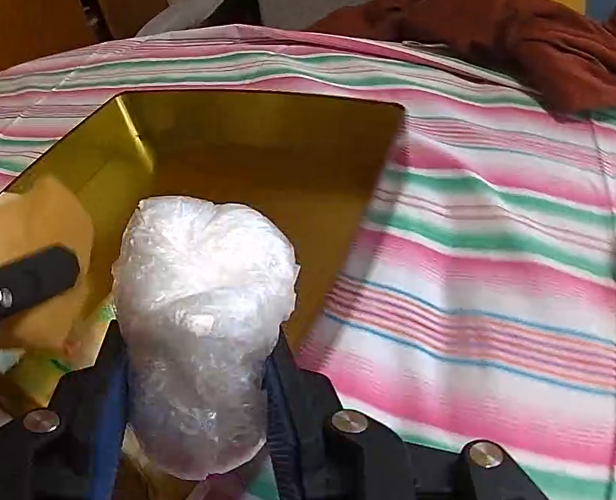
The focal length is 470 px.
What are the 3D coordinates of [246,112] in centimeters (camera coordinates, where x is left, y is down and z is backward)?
(4.7, -11.0, -36.0)

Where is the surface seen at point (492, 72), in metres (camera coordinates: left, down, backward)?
(-0.188, -0.163, -0.404)

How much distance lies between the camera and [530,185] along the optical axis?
305 mm

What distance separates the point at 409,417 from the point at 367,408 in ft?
0.071

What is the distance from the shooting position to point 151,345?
0.327 feet

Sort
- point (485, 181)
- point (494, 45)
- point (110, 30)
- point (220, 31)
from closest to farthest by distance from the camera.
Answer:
1. point (485, 181)
2. point (494, 45)
3. point (220, 31)
4. point (110, 30)

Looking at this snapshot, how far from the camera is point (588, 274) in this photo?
25.0cm

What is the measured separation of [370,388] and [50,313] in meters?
0.154

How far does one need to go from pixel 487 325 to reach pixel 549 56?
26.0 centimetres

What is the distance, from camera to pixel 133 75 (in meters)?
0.540

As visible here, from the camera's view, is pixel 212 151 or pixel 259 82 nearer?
pixel 212 151

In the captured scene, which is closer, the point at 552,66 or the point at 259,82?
the point at 552,66

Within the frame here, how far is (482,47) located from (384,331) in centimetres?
31.2

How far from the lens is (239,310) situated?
0.339ft

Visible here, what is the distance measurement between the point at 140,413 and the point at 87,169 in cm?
34.2

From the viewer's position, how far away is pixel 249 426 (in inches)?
4.22

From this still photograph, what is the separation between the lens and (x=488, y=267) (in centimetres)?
26.6

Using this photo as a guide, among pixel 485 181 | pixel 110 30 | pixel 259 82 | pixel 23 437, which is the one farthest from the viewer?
pixel 110 30

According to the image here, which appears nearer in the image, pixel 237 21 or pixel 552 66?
pixel 552 66

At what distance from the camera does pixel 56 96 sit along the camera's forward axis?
55.2 cm

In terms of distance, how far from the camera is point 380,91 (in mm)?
412

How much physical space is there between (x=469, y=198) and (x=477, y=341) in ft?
0.346

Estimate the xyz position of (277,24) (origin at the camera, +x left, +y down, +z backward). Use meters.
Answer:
(0.053, -0.534, -1.014)
